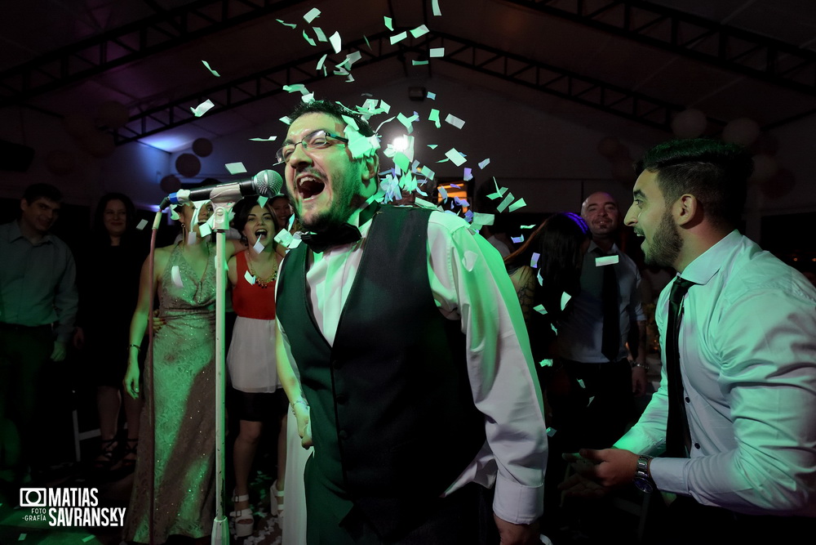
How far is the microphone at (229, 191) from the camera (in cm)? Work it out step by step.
Edge pixels: (169, 194), (282, 182)
True size parallel to the image plane ~ 34.2 cm
Apparent size = sqrt((282 - 169)**2 + (194 - 182)**2) = 114 px
Focal length ~ 470 px
Distance from the camera = focal length * true size / apparent size = 470 * 34.2 / 114 = 141.0 cm
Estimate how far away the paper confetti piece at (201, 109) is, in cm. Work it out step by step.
Edge pixels: (193, 114), (213, 103)
True size parallel to the image plane ~ 9.1 cm
Apparent size = sqrt((213 - 193)**2 + (114 - 103)**2) = 23 px
Distance from the camera = focal length * true size / apparent size = 470 * 9.1 / 23 = 186.0 cm
